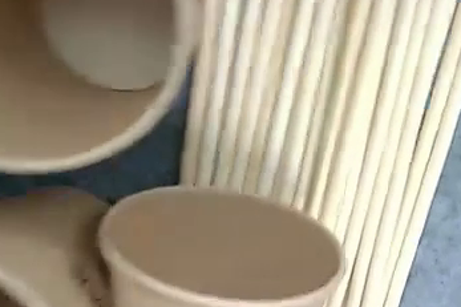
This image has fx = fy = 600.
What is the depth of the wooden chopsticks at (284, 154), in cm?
21.6
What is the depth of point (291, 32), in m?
0.20
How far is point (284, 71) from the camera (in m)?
0.20
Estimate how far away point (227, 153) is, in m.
0.21
